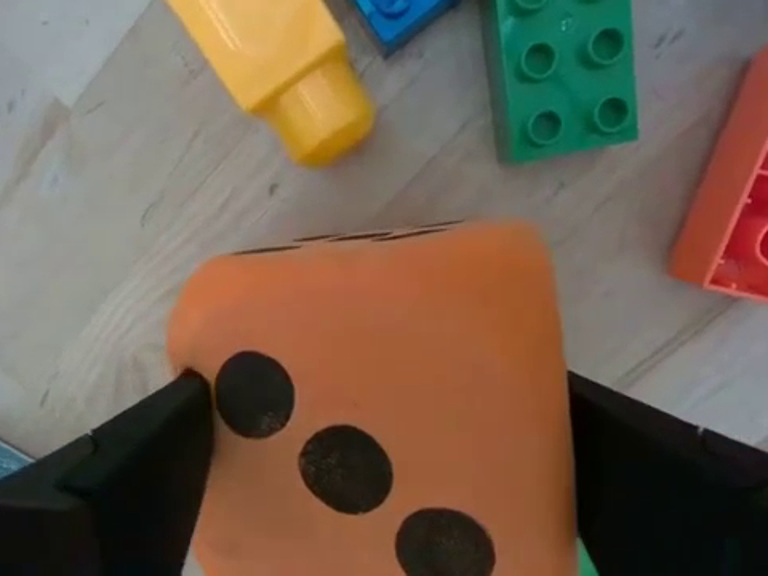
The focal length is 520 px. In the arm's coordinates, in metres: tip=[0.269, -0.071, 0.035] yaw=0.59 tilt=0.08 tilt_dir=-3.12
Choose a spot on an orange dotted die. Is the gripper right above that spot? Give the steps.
Orange dotted die: at (370, 341)
Going straight down, the gripper lands at: (370, 383)
Error right in the image ≈ 0.000 m
Error up in the image ≈ 0.019 m
Image right, in the arm's axes = (cos(yaw), sin(yaw)) = (cos(0.59), sin(0.59)) = (0.831, 0.556)
Image up, in the arm's axes = (-sin(yaw), cos(yaw)) = (-0.556, 0.831)
Move = error right × image right + error up × image up = 0.000 × (0.831, 0.556) + 0.019 × (-0.556, 0.831) = (-0.011, 0.016) m
Target = tip + move = (0.269, -0.071) + (-0.011, 0.016) = (0.258, -0.055) m
Distance to move = √((-0.011)² + 0.016²) = 0.019 m
Lined up (within 0.02 m)? 0.019 < 0.02, so yes
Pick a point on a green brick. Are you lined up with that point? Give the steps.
Green brick: at (559, 40)
Going straight down, the gripper lands at: (370, 383)
Error right in the image ≈ 0.040 m
Error up in the image ≈ 0.070 m
Image right, in the arm's axes = (cos(yaw), sin(yaw)) = (cos(0.59), sin(0.59)) = (0.831, 0.556)
Image up, in the arm's axes = (-sin(yaw), cos(yaw)) = (-0.556, 0.831)
Move = error right × image right + error up × image up = 0.040 × (0.831, 0.556) + 0.070 × (-0.556, 0.831) = (-0.006, 0.080) m
Target = tip + move = (0.269, -0.071) + (-0.006, 0.080) = (0.263, 0.009) m
Distance to move = √((-0.006)² + 0.080²) = 0.080 m
Lined up (within 0.02 m)? 0.080 ≥ 0.02, so no
